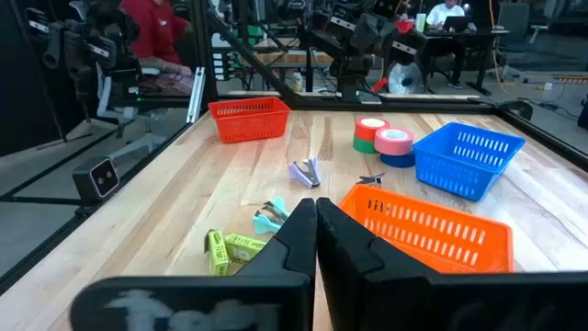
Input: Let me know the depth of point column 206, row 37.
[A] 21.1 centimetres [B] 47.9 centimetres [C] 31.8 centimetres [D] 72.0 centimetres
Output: D
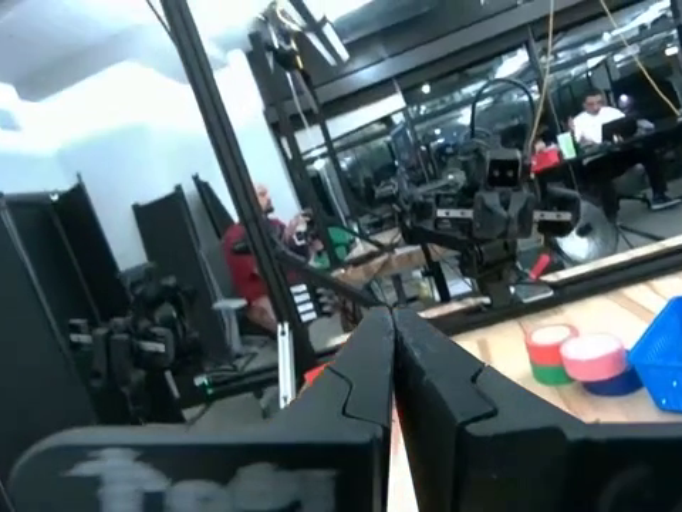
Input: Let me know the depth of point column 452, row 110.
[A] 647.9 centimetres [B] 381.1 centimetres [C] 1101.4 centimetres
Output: B
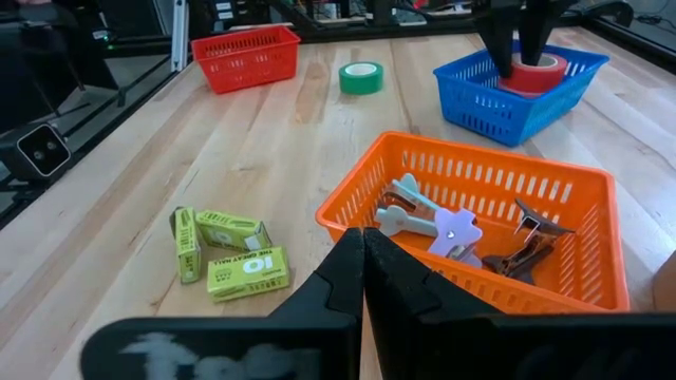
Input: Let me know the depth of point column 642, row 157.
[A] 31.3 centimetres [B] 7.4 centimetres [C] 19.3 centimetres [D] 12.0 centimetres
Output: A
